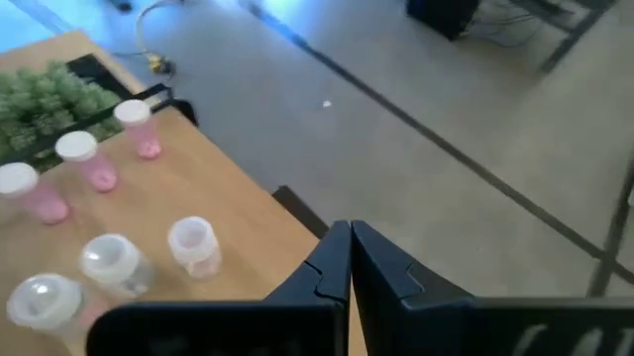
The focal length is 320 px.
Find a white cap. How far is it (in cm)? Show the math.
Position in the image: (18, 174)
Endpoints: (19, 162), (19, 195)
Apparent size = 195 − 162 = 33 px
Real size ≈ 2.5 cm
Distance from the camera = focal length × real size / apparent size = 320 × 2.5 / 33 = 24.2 cm
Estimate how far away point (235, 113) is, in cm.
161.5
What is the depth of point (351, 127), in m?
1.703
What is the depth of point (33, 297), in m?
0.195
